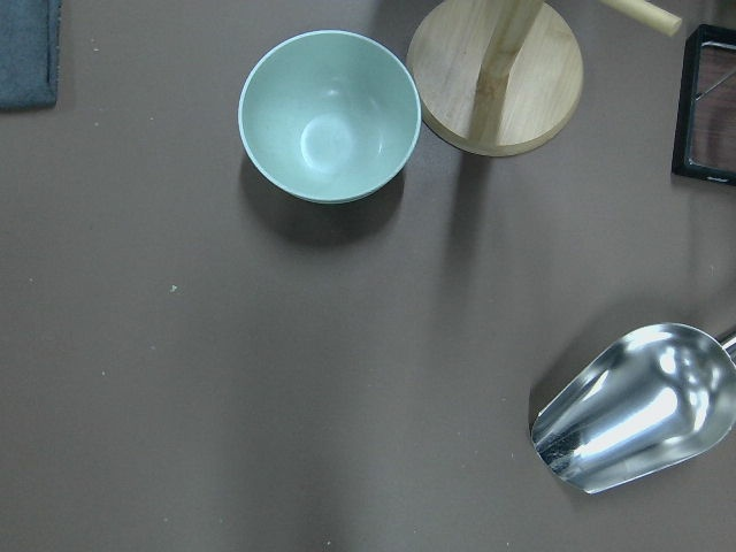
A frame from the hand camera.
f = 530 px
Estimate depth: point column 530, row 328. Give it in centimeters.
~42.3 cm
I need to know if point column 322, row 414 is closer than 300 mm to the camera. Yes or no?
no
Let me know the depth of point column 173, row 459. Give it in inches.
~15.9 in
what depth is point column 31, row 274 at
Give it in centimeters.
~42.5 cm
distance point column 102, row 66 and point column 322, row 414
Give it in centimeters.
~34.8 cm
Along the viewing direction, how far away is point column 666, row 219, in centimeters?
~43.8 cm
